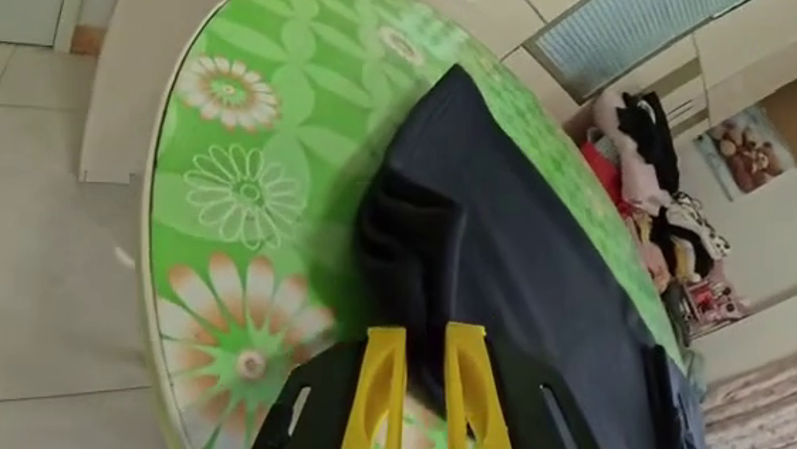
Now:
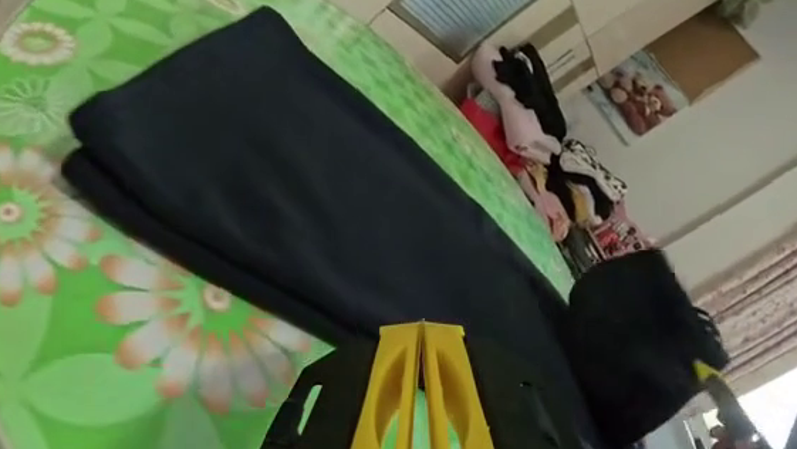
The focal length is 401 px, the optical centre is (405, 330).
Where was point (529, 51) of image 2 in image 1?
[652, 100]
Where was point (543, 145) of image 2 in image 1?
[656, 199]
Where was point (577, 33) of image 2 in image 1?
[698, 85]
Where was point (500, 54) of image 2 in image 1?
[623, 101]
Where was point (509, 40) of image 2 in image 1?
[633, 87]
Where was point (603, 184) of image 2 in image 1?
[706, 241]
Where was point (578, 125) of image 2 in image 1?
[687, 176]
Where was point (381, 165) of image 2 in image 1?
[558, 255]
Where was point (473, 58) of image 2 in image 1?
[596, 102]
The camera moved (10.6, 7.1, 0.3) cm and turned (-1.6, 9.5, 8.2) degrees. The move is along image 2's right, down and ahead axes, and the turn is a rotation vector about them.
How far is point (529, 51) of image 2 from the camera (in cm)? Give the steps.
Match in image 1: (652, 100)
Lens distortion: too large to triangulate
Depth by eye ≈ 124.7 cm
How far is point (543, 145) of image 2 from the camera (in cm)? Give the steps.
Match in image 1: (656, 199)
Lens distortion: too large to triangulate
Depth by eye ≈ 139.4 cm
